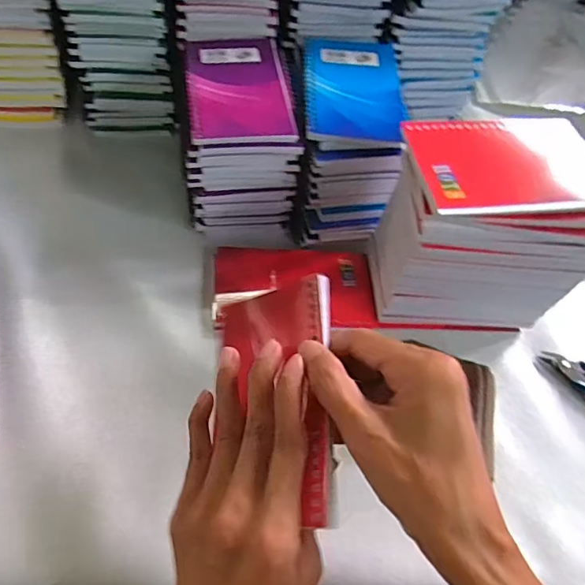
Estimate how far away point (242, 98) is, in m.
0.41
